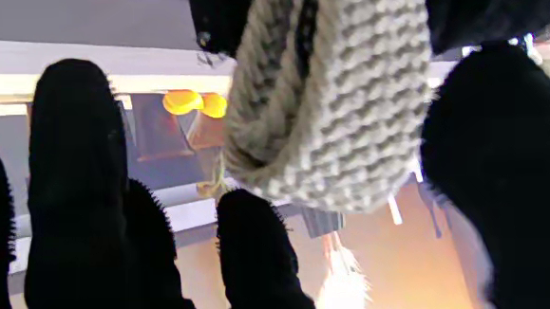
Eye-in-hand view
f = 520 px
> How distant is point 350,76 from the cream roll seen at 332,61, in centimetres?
Looks like 0.5 cm.
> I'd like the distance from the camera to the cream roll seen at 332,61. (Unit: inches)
It's 4.1 in away.
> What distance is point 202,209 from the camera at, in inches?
21.5 in, roughly.
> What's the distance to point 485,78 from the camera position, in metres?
Roughly 0.082 m.
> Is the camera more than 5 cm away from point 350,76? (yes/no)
yes
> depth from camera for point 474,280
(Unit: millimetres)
Somewhere near 1020 mm.
